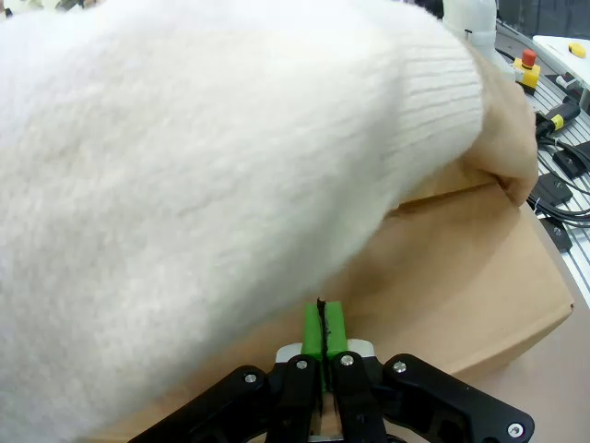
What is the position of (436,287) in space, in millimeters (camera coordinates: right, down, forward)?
(76, 33, 162)

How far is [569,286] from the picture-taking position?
23.2 cm

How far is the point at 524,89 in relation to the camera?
62.1 centimetres

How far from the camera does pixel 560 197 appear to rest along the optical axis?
0.434 metres

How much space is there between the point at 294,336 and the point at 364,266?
0.053 metres

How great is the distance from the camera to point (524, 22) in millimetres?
2218

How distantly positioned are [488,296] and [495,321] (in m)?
0.014

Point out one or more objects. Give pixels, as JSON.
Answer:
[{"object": "white knit sleeve", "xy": [185, 185]}]

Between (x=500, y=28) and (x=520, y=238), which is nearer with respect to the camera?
(x=520, y=238)

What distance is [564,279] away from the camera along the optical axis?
0.782 feet

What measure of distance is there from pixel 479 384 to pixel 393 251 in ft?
0.470

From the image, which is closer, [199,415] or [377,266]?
[199,415]

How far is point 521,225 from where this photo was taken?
0.170 metres

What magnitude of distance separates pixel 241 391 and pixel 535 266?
0.555 ft

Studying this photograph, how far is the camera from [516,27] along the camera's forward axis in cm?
234.3

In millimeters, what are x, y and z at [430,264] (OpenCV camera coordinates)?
(76, 22, 170)

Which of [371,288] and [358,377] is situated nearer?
[358,377]

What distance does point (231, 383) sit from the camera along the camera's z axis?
0.090 m
